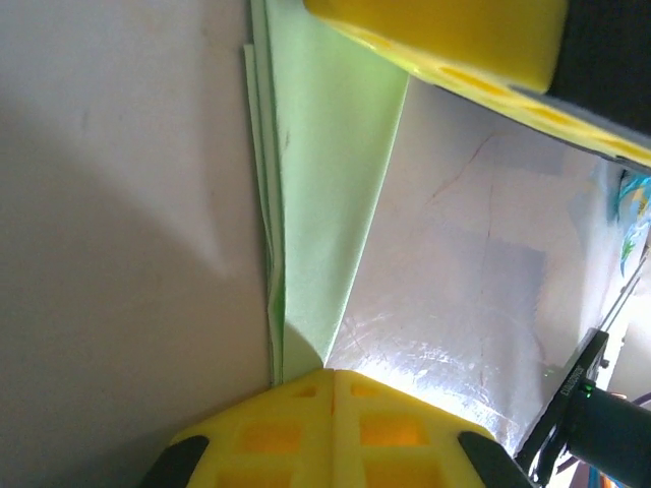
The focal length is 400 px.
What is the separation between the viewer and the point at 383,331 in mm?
108

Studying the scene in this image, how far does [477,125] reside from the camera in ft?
0.371

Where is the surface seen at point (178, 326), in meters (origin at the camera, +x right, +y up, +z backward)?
(-0.023, -0.013, -0.063)

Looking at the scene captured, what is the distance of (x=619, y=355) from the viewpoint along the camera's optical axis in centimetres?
60.5

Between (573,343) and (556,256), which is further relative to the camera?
(573,343)

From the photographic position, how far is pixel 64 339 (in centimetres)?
5.2

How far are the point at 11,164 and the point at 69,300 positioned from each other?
0.018 meters

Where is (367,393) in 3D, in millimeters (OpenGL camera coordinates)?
(8, -30, -79)

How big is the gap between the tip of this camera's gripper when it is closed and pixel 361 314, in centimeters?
1.9

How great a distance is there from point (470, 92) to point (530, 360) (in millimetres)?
215

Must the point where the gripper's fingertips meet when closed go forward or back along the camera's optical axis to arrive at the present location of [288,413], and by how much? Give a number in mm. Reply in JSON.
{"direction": "back", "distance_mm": 23}

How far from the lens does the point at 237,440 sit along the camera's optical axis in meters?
0.063

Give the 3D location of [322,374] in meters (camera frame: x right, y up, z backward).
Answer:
(-0.001, -0.029, -0.087)

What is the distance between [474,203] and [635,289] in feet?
1.889

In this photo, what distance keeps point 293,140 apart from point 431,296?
0.073 metres

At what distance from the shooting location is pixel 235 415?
0.229 feet

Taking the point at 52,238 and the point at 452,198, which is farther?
the point at 452,198

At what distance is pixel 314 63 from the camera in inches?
2.63

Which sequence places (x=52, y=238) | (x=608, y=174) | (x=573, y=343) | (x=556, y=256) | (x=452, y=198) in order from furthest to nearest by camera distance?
1. (x=573, y=343)
2. (x=608, y=174)
3. (x=556, y=256)
4. (x=452, y=198)
5. (x=52, y=238)

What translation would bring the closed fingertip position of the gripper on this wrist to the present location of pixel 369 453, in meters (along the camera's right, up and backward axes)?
(0.005, 0.004, 0.035)

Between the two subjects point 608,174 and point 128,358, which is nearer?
point 128,358

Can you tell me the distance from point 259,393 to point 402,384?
0.193ft

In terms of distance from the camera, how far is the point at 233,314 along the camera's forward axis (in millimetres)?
70

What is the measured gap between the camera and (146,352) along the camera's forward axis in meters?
0.060

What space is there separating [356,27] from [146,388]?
6.2 cm

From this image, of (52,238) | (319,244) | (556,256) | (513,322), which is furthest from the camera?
(556,256)

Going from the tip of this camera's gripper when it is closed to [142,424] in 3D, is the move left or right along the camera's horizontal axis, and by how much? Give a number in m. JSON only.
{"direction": "left", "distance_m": 0.031}
